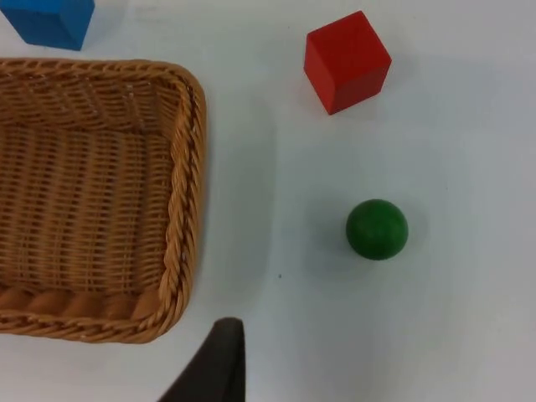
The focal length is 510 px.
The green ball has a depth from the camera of fourteen inches.
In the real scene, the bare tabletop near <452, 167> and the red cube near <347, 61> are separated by five inches, point to point.
